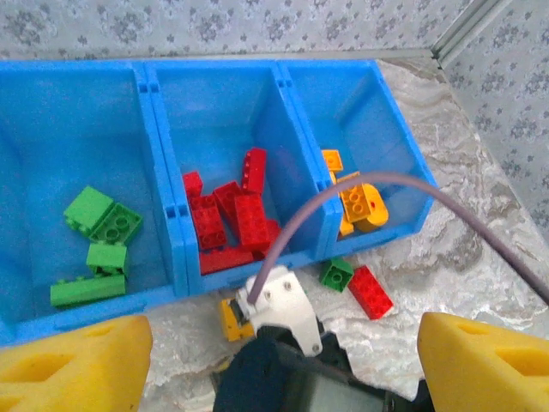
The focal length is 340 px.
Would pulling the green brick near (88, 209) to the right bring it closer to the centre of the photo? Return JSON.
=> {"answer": "yes"}
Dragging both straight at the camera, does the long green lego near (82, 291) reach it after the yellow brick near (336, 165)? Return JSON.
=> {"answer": "no"}
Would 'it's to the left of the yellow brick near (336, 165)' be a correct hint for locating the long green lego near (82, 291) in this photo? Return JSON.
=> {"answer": "yes"}
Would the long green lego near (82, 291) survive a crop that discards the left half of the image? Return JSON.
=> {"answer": "no"}
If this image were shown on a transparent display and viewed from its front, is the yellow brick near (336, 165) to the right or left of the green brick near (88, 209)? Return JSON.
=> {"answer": "right"}
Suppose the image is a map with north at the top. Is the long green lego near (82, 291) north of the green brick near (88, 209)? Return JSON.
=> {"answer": "no"}
